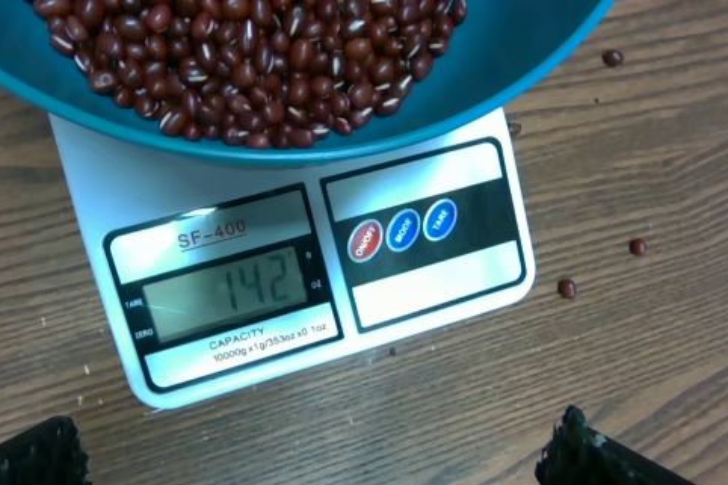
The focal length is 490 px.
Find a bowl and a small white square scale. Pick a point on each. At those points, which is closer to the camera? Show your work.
Bowl: pixel (515, 37), depth ≈ 12.1 cm
Small white square scale: pixel (271, 271), depth ≈ 16.7 cm
Depths: 12.1 < 16.7
Closer to the camera: bowl
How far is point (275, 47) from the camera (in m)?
0.133
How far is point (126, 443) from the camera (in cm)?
17.4
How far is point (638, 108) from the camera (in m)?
0.211
